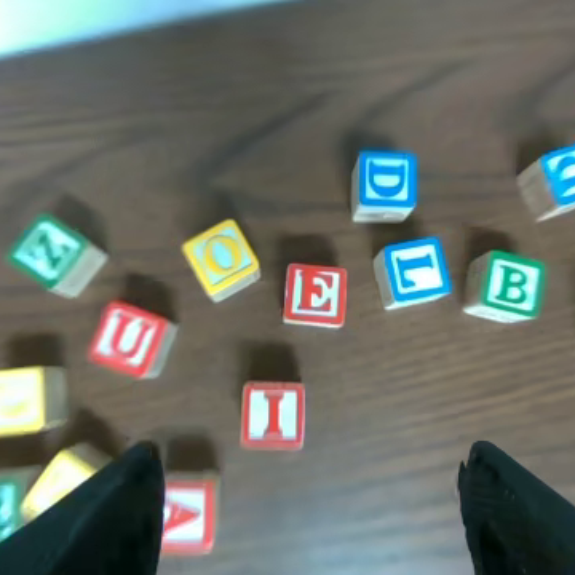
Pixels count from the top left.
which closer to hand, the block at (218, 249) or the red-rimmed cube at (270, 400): red-rimmed cube
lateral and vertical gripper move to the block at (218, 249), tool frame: 45 mm to the left, then 25 mm down
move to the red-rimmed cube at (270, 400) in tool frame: 18 mm to the left, then 84 mm down, then 127 mm forward
